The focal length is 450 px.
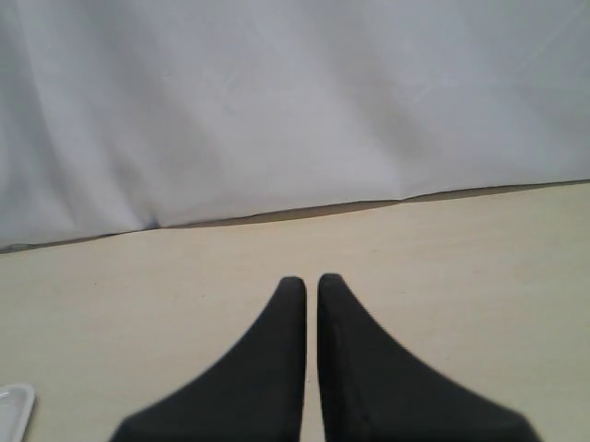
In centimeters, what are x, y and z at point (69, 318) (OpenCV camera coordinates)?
(-27.2, 13.9, 55.7)

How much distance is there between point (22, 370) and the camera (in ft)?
1.568

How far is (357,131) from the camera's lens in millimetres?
664

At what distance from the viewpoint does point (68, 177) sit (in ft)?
2.362

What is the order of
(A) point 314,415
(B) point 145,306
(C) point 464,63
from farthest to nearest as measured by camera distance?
(C) point 464,63 > (B) point 145,306 > (A) point 314,415

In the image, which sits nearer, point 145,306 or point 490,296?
point 490,296

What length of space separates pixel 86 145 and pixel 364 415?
2.419 ft

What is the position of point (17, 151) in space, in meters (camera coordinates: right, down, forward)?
(-0.427, -0.081, 0.710)

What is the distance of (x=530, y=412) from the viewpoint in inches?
13.32

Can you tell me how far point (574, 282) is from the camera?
46.8cm

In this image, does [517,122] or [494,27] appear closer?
[494,27]

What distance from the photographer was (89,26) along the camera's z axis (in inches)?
24.81

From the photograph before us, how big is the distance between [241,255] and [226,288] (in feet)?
0.265

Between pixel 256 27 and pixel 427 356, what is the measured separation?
45.8cm

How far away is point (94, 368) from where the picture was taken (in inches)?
18.22

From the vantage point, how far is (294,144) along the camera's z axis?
2.214 ft

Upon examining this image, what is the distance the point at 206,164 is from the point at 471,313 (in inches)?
17.02

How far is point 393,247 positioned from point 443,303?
13.1 centimetres

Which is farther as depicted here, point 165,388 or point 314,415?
point 165,388

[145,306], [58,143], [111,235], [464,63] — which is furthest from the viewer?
[111,235]

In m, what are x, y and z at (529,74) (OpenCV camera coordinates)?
(0.318, -0.175, 0.619)

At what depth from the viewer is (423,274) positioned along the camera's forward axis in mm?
520

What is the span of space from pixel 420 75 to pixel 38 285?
1.994 ft
